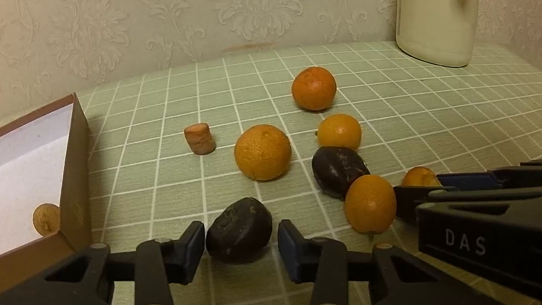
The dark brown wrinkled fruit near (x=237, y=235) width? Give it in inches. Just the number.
1.4
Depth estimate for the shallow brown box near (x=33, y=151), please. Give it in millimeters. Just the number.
281
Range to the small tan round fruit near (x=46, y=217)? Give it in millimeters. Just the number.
169
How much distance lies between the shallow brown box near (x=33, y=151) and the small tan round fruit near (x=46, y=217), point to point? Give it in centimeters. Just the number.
16.5
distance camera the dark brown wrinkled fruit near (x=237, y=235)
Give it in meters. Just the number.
0.139
